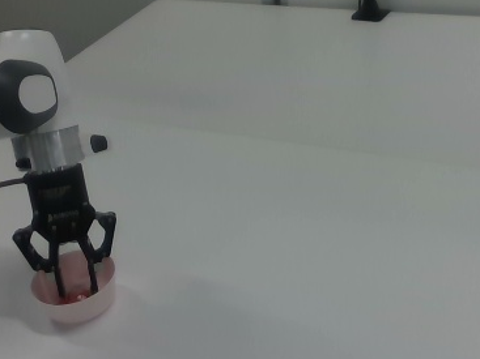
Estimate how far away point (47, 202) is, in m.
1.031
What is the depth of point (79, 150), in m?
1.047
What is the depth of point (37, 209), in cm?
104.0
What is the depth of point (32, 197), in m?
1.042
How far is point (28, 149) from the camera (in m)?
1.013
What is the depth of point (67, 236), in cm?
106.8
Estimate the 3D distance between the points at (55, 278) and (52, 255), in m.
0.037
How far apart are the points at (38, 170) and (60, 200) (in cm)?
4.8
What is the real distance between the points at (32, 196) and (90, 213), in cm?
8.0
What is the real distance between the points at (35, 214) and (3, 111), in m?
0.191
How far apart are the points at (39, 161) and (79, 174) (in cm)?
5.9
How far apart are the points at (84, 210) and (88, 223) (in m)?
0.019
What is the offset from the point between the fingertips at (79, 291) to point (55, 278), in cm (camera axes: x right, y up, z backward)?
-2.9, 2.0, 1.5
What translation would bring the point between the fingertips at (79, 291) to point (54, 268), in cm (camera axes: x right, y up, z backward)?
-2.8, 3.5, 2.3
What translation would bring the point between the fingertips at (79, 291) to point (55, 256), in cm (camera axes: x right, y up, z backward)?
-2.5, 5.1, 2.8
